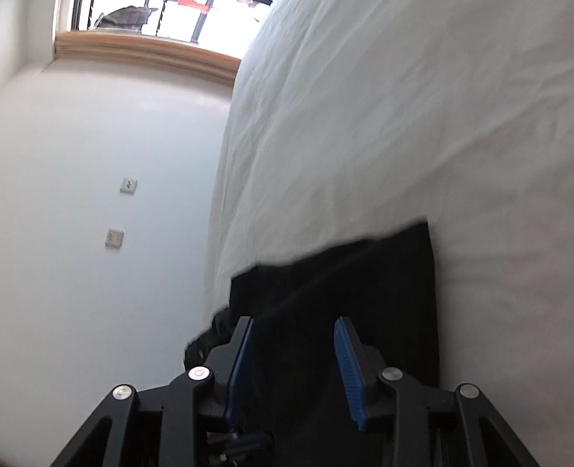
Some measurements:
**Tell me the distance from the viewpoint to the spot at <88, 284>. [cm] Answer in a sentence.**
From the lens, the spot at <88, 284> is about 105.8 cm away.

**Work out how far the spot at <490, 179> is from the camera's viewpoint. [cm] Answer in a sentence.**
The spot at <490, 179> appears at a camera distance of 9.8 cm.

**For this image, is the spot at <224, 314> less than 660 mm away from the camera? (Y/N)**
Y

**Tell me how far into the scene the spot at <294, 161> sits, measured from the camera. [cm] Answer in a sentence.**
The estimated depth of the spot at <294, 161> from the camera is 27.3 cm.

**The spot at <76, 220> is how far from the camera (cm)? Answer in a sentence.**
The distance between the lens and the spot at <76, 220> is 114.2 cm.

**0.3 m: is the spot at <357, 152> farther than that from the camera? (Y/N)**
N

